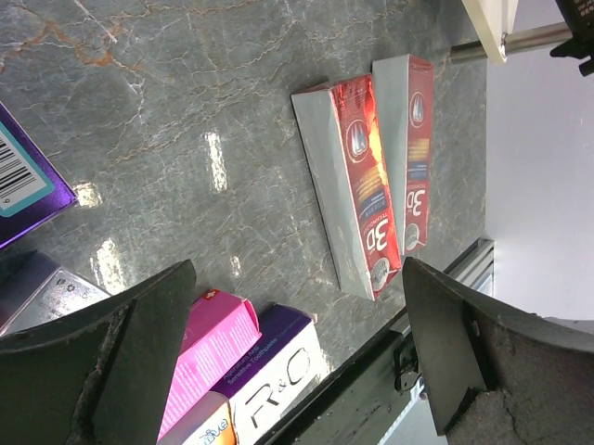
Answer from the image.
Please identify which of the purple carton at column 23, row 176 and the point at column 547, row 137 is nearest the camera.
The purple carton at column 23, row 176 is closer to the camera.
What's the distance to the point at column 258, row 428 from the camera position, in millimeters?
It's roughly 242 mm from the lens.
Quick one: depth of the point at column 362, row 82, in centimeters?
Approximately 28.8 cm.
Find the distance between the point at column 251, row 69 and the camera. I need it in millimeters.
That's 259 mm.
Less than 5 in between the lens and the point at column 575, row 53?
No
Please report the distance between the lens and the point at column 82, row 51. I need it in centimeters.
The camera is 18.2 cm from the point at column 82, row 51.
